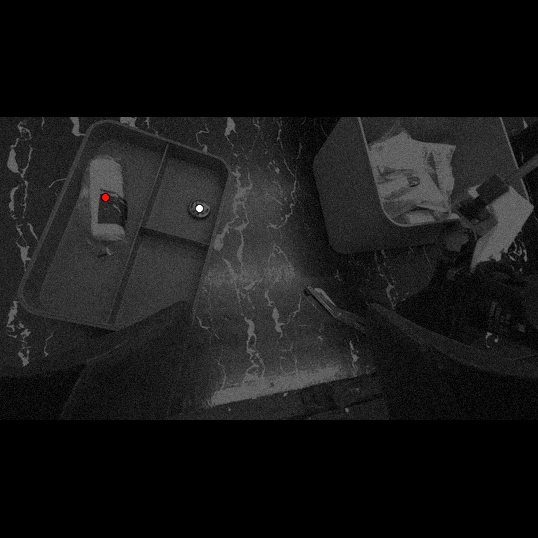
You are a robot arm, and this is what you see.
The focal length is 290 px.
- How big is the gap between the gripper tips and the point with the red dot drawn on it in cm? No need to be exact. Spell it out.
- twenty-five centimetres
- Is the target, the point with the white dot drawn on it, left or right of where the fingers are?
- left
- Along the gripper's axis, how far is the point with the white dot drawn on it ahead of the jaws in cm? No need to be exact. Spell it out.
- twenty centimetres
